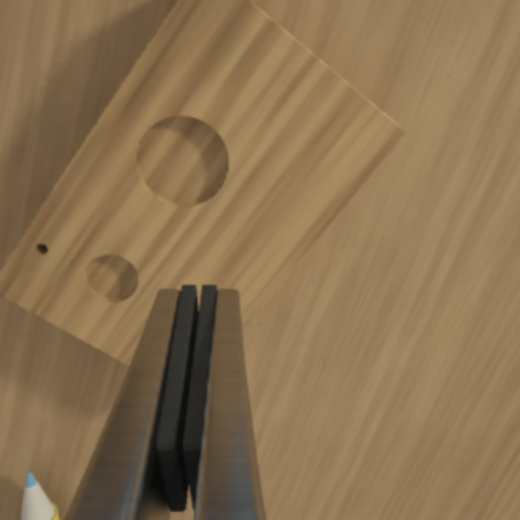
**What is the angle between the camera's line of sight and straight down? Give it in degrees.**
23

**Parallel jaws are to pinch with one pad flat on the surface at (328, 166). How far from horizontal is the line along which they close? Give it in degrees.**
90

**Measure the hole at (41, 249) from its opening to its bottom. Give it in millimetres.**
6

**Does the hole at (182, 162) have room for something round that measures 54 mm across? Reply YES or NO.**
NO.

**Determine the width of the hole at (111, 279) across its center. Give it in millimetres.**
19

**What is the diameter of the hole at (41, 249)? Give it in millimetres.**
4

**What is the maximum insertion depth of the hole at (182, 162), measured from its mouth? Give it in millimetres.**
5

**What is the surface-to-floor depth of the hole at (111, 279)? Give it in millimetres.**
4

